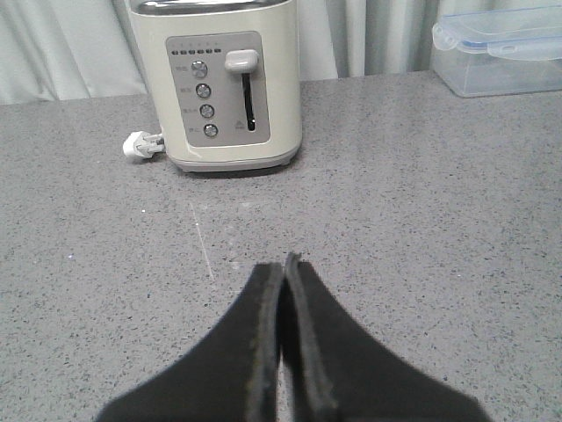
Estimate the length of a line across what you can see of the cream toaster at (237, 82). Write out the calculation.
Real size: about 14.5 cm
Edge pixels: (148, 86), (299, 80)
Apparent size = sqrt((299 - 148)^2 + (86 - 80)^2) = 151 px
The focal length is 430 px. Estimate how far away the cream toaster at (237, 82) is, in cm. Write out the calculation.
Depth = focal length * real size / apparent size = 430 * 14.5 / 151 = 41.3 cm
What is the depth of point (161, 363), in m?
0.295
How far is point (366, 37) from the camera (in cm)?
65.2
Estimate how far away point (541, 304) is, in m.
0.312
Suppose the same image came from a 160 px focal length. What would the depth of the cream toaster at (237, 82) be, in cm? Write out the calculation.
Depth = focal length * real size / apparent size = 160 * 14.5 / 151 = 15.4 cm
